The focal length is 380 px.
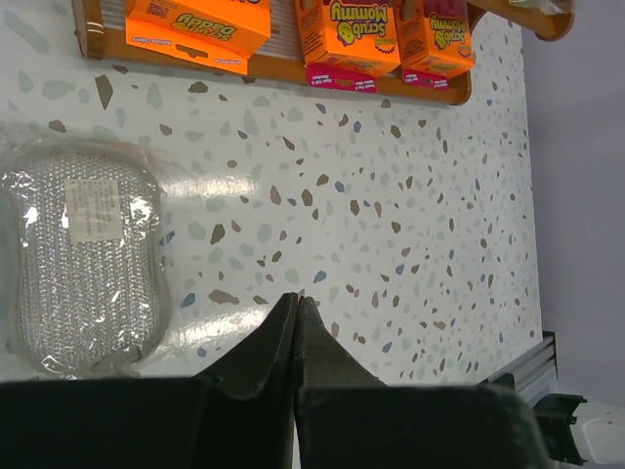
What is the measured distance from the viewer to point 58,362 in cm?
23.4

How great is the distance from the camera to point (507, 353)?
687mm

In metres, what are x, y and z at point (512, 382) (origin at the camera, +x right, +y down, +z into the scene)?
(0.346, 0.259, 0.675)

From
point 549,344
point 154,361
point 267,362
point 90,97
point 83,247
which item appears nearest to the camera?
point 267,362

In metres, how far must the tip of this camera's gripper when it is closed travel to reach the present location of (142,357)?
0.17

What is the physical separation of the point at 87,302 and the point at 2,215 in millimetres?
70

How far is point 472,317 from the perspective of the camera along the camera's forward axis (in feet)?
2.02

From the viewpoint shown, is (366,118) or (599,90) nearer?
(366,118)

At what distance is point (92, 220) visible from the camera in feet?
0.79

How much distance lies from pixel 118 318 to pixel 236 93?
0.23 metres

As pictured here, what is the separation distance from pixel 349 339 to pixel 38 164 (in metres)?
0.35

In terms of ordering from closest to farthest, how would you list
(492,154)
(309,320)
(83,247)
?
(309,320)
(83,247)
(492,154)

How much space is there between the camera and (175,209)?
1.085 ft

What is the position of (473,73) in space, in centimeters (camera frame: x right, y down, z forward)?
(25.8, -27.3, 63.1)

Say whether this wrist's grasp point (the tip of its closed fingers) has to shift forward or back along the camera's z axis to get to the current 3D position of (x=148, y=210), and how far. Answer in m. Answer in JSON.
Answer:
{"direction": "forward", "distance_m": 0.117}

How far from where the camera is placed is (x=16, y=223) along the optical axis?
223mm

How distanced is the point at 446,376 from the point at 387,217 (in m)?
0.27

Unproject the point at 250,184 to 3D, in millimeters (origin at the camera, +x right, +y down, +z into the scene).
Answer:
(-67, -53, 375)

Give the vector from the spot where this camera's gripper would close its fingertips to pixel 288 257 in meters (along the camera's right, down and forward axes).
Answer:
(-0.024, -0.004, 0.253)

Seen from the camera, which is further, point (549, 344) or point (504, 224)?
point (549, 344)

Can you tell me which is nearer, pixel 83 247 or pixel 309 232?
pixel 83 247

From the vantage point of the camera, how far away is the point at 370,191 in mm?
477

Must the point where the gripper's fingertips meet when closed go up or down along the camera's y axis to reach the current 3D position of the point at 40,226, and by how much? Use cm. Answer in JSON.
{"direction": "up", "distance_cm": 3.1}

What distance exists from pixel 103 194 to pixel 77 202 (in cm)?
1.5

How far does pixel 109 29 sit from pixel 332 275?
0.30 m

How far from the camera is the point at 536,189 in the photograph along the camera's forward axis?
782 mm

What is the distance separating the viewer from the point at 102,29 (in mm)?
266
